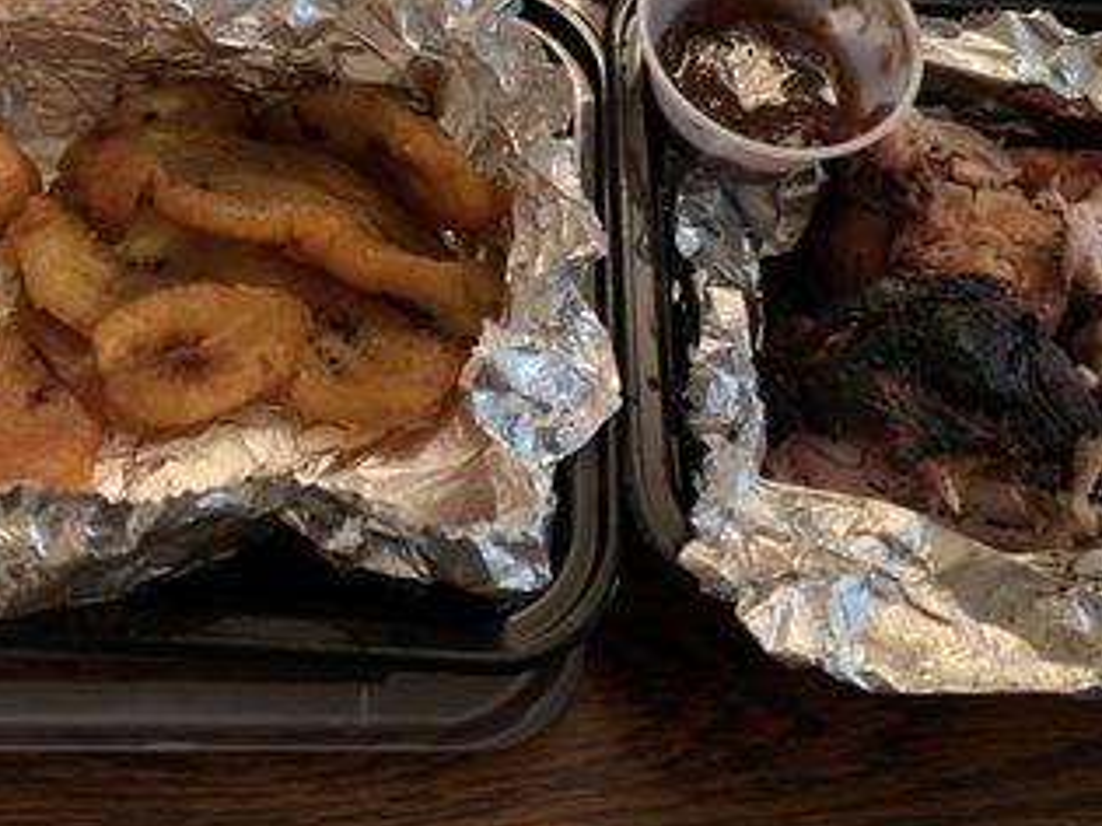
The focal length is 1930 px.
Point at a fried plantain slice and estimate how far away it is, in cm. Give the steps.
Position in the image: (285, 215)
Endpoints: (71, 152), (502, 292)
Size in the image = sqrt((502 - 71)^2 + (292 - 152)^2) = 453 px
Physical size: about 9.1 cm
Distance = focal length * physical size / size in the image = 1930 * 9.1 / 453 = 38.8 cm
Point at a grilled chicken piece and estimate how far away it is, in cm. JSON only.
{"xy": [963, 418], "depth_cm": 38.1}
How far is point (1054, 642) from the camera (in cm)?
36.4
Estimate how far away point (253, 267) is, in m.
0.394
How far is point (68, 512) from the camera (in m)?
0.331
